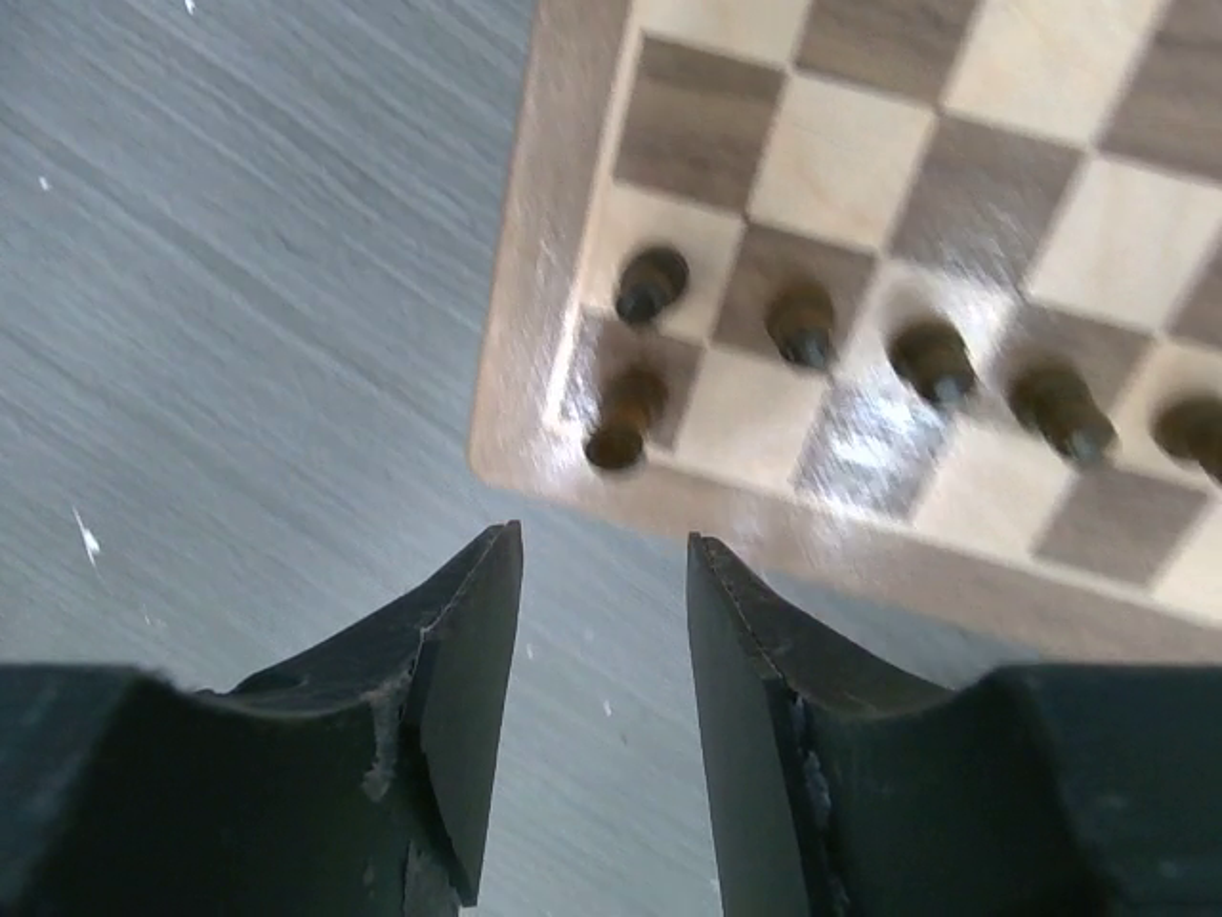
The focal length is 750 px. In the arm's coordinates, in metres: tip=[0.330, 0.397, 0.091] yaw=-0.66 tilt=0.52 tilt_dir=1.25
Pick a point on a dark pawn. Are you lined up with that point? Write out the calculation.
Dark pawn: at (1054, 405)
Spot straight below the gripper: (636, 460)
Gap right in the image ≈ 0.089 m
Gap up in the image ≈ 0.025 m
Image right, in the arm's axes = (cos(yaw), sin(yaw)) = (cos(-0.66), sin(-0.66)) = (0.790, -0.613)
Image up, in the arm's axes = (-sin(yaw), cos(yaw)) = (0.613, 0.790)
Move = gap right · image right + gap up · image up = 0.089 · (0.790, -0.613) + 0.025 · (0.613, 0.790) = (0.086, -0.035) m
Goal = tip + move = (0.330, 0.397) + (0.086, -0.035) = (0.416, 0.362) m
Distance to move = √(0.086² + (-0.035)²) = 0.093 m
Lined up (within 0.02 m)? 0.093 ≥ 0.02, so no
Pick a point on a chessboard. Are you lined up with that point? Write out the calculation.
Chessboard: at (990, 170)
Spot straight below the gripper: (636, 460)
Gap right in the image ≈ 0.072 m
Gap up in the image ≈ 0.071 m
Image right, in the arm's axes = (cos(yaw), sin(yaw)) = (cos(-0.66), sin(-0.66)) = (0.790, -0.613)
Image up, in the arm's axes = (-sin(yaw), cos(yaw)) = (0.613, 0.790)
Move = gap right · image right + gap up · image up = 0.072 · (0.790, -0.613) + 0.071 · (0.613, 0.790) = (0.100, 0.012) m
Goal = tip + move = (0.330, 0.397) + (0.100, 0.012) = (0.430, 0.409) m
Distance to move = √(0.100² + 0.012²) = 0.101 m
Lined up (within 0.02 m)? 0.101 ≥ 0.02, so no
